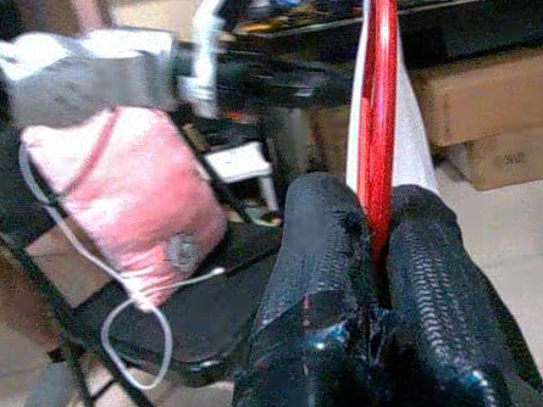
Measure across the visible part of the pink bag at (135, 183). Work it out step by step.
Real span ~ 24.3 cm
Edge pixels: (78, 223), (188, 148)
Span in pixels = sqrt((188 - 78)**2 + (223 - 148)**2) = 133 px
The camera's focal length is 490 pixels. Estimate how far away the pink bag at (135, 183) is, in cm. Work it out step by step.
Distance = focal length * real span / span in pixels = 490 * 24.3 / 133 = 89.5 cm
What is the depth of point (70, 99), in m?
0.35
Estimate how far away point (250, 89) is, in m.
0.37
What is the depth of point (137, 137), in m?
0.86
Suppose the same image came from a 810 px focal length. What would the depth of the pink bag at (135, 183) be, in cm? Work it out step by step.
Distance = focal length * real span / span in pixels = 810 * 24.3 / 133 = 148.0 cm
